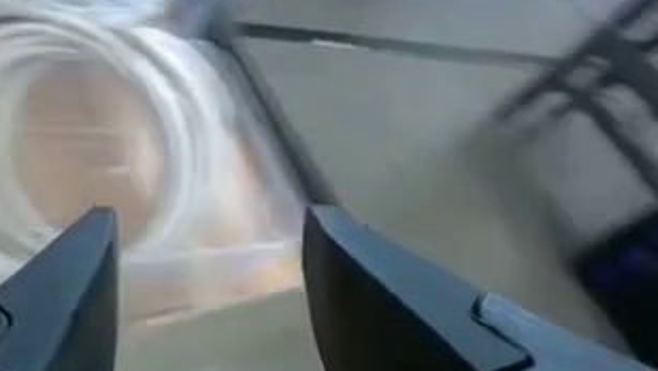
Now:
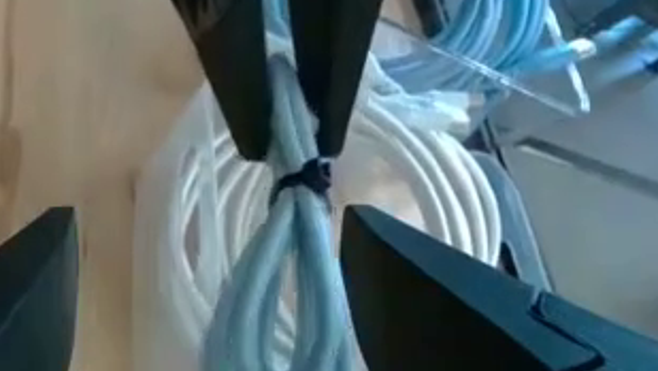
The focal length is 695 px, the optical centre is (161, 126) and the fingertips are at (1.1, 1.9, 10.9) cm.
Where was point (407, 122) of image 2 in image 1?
[105, 24]
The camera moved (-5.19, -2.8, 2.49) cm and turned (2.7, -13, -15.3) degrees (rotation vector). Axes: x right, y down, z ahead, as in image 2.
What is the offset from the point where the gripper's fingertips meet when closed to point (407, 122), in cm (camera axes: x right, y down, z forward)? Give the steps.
Match in image 1: (105, 24)
Lens distortion: small
Corrected for the turn = (105, 24) rotated by (-2.7, 13, 15.3) degrees = (286, 66)
Shift in x = 286 − 407 = -121 px
Pixels from centre = 286 − 161 = 125 px
Depth = (focal length × move right − pixels from centre × move ahead) ÷ shift = (695 × (-5.19) − 125 × 2.49) ÷ (-121) = (-3607.05 − 311.25) ÷ (-121) = -3918.3 ÷ (-121) = 32.4 cm
Right of the camera = (x − centre x) × depth ÷ focal length = (407 − 161) × 32.4 ÷ 695 = 11.5 cm
Down from the camera = (y − centre y) × depth ÷ focal length = (122 − 126) × 32.4 ÷ 695 = -0.2 cm
From the fingertips = (right, down, depth) − fingertips = (11.5, -0.2, 32.4) − (1.1, 1.9, 10.9) = (10.4, -2.1, 21.5) cm
Would closing now pinch that exact spot? no
